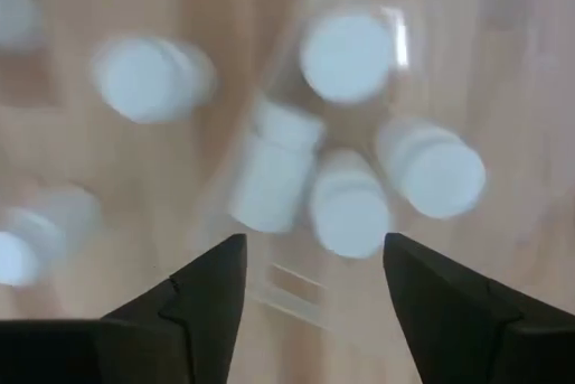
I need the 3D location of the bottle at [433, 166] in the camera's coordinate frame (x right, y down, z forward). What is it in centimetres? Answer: 6.6, -0.8, 15.9
